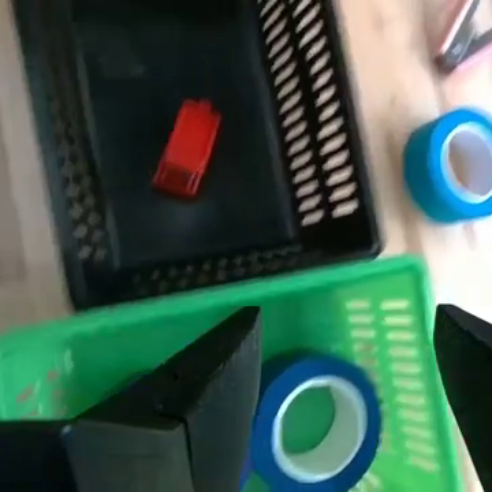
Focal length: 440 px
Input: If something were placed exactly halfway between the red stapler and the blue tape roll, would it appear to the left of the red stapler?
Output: no
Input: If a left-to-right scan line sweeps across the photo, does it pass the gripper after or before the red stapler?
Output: after
